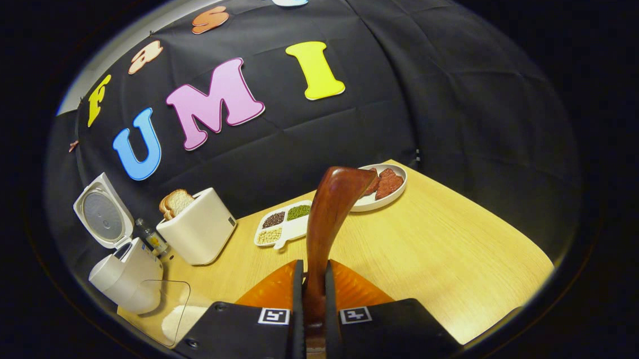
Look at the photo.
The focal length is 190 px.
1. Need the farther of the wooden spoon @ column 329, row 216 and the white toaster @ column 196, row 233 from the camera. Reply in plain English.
Of the wooden spoon @ column 329, row 216 and the white toaster @ column 196, row 233, the one with the larger depth is the white toaster.
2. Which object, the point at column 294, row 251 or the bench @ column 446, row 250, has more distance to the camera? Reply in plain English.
Between the bench @ column 446, row 250 and the point at column 294, row 251, the one that lies farther from the camera is the point at column 294, row 251.
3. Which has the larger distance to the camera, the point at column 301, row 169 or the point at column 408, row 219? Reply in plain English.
Between the point at column 301, row 169 and the point at column 408, row 219, the object deeper in the scene is the point at column 301, row 169.
